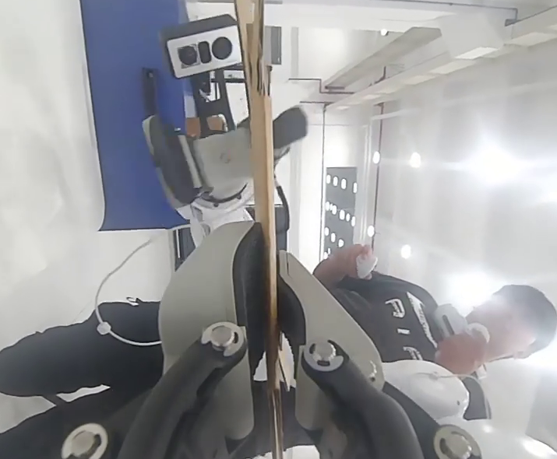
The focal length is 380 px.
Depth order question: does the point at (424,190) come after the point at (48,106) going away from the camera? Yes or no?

Yes

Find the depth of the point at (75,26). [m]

0.57

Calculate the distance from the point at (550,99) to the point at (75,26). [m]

6.50

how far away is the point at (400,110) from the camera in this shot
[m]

7.90

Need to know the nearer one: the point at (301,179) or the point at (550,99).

point at (550,99)

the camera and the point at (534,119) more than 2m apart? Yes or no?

Yes

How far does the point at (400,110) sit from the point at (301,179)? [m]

2.47

